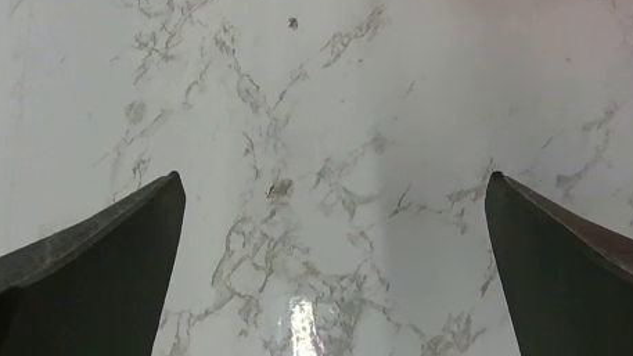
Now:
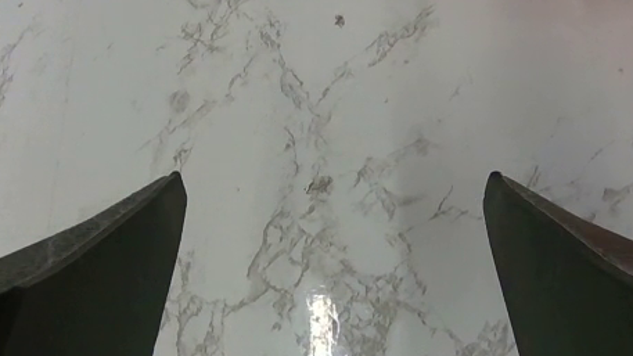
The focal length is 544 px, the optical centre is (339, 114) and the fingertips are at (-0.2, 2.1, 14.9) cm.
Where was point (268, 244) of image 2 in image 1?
[230, 251]
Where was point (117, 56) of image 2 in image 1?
[70, 69]
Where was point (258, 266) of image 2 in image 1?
[222, 273]
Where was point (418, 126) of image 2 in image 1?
[375, 124]
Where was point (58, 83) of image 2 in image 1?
[11, 100]
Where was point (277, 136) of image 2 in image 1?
[236, 142]
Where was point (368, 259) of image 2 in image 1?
[331, 259]
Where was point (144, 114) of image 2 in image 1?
[101, 126]
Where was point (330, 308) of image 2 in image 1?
[296, 310]
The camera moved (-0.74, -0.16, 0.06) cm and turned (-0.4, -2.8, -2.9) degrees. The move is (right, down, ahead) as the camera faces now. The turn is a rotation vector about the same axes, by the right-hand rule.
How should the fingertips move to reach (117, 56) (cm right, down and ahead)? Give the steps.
Match in image 1: (70, 69)
Lens distortion: small
With the camera's turn undone = (70, 69) rotated by (0.4, 2.8, 2.9) degrees = (105, 54)
Disparity in x = 105 - 117 = -12 px
Pixels from centre = 105 - 339 = -234 px
Depth = (focal length × move right - pixels from centre × move ahead) / disparity = (544 × (-0.74) - (-234) × 0.06) / (-12) = (-402.56 - (-14.04)) / (-12) = -388.52 / (-12) = 32.4 cm
Right of the camera ≈ -13.4 cm
Down from the camera ≈ -3.5 cm
From the fingertips = (right, down, depth) - fingertips = (-13.4, -3.5, 32.4) - (-0.2, 2.1, 14.9) = (-13.2, -5.6, 17.5) cm
Between the fingers? no
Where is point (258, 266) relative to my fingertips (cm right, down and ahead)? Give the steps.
Match in image 1: (222, 273)
Lens distortion: small
With the camera's turn undone = (222, 273) rotated by (0.4, 2.8, 2.9) degrees = (242, 262)
Disparity in x = 242 - 258 = -16 px
Pixels from centre = 242 - 339 = -97 px
Depth = (focal length × move right - pixels from centre × move ahead) / disparity = (544 × (-0.74) - (-97) × 0.06) / (-16) = (-402.56 - (-5.82)) / (-16) = -396.74 / (-16) = 24.8 cm
Right of the camera = (x - centre x) × depth / focal length = (258 - 339) × 24.8 / 544 = -3.7 cm
Down from the camera = (y - centre y) × depth / focal length = (266 - 114) × 24.8 / 544 = 6.9 cm
From the fingertips = (right, down, depth) - fingertips = (-3.7, 6.9, 24.8) - (-0.2, 2.1, 14.9) = (-3.5, 4.8, 9.9) cm
Between the fingers? no
